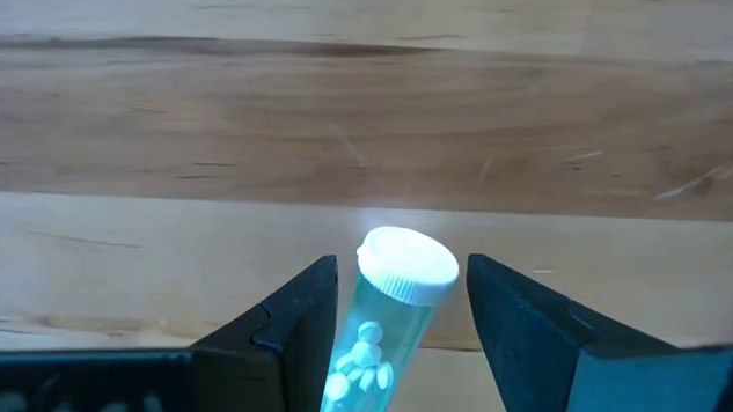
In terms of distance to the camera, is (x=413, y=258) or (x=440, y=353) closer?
(x=413, y=258)

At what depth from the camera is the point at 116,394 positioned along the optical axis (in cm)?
3.6

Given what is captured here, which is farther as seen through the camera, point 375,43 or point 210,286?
point 210,286

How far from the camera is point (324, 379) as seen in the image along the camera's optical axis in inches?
3.47

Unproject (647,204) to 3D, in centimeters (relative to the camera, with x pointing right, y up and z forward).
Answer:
(8.4, 0.1, 11.0)

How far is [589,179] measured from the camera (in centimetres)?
10.7

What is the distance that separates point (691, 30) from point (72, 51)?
6.16 inches

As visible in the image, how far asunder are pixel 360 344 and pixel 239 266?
0.148 feet

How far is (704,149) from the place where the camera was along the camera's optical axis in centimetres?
10.4

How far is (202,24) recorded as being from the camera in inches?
3.65

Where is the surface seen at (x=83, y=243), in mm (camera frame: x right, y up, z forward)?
(-87, -12, 116)

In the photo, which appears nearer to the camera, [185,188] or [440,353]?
[185,188]

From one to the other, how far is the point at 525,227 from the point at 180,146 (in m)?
0.103

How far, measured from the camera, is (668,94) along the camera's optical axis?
9.8 centimetres

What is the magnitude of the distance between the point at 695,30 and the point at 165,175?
0.146 meters

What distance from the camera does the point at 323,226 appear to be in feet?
0.372

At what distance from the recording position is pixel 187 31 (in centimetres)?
9.3

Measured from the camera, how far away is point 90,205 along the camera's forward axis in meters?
0.112

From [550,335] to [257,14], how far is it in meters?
0.095

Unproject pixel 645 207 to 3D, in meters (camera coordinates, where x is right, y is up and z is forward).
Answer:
(0.084, -0.001, 0.110)

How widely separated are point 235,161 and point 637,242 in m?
0.124
